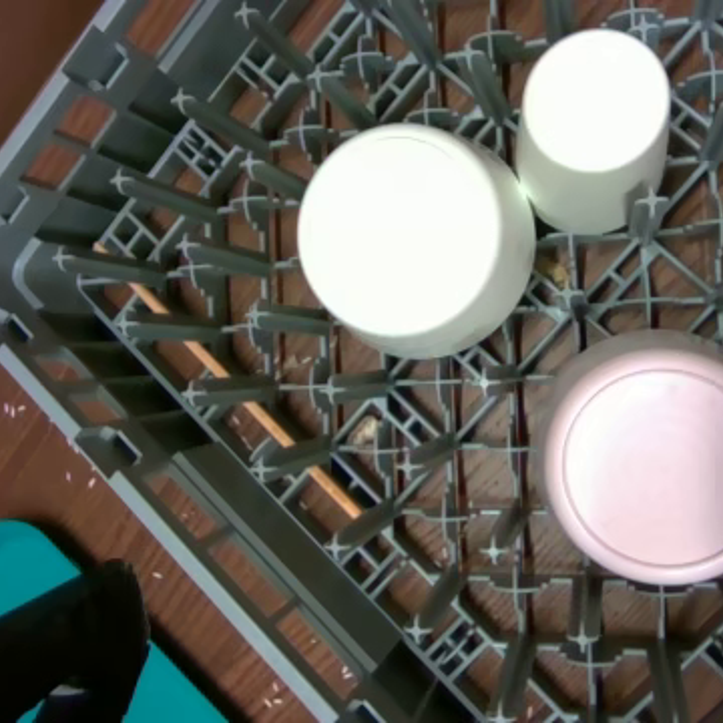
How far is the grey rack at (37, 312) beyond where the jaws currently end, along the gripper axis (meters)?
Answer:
That'd be 0.286 meters.
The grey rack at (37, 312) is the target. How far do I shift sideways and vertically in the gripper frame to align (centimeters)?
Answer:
The alignment correction needed for the grey rack at (37, 312) in the gripper's frame is 24.7 centimeters to the left and 6.3 centimeters down.
